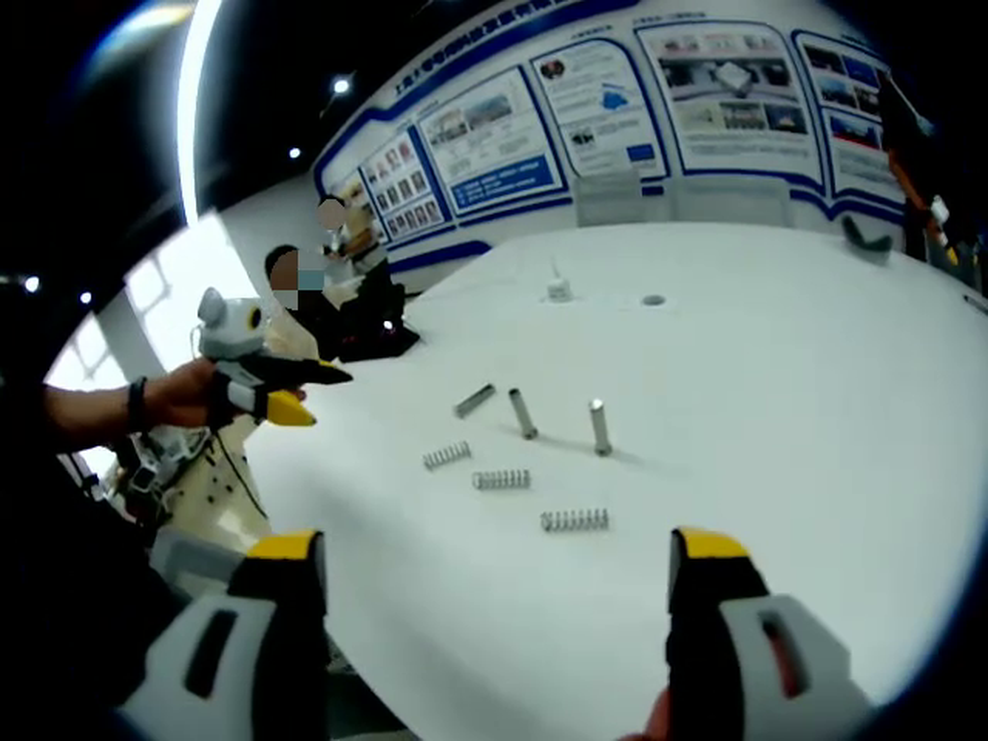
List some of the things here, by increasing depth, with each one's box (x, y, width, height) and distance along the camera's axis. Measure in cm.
metal spring: [540, 508, 68, 25], 22.7 cm
metal pin: [590, 398, 23, 57], 27.1 cm
metal spring: [472, 469, 59, 22], 28.6 cm
metal pin: [508, 387, 29, 53], 31.9 cm
metal spring: [423, 442, 48, 29], 34.3 cm
metal pin: [454, 383, 42, 35], 39.1 cm

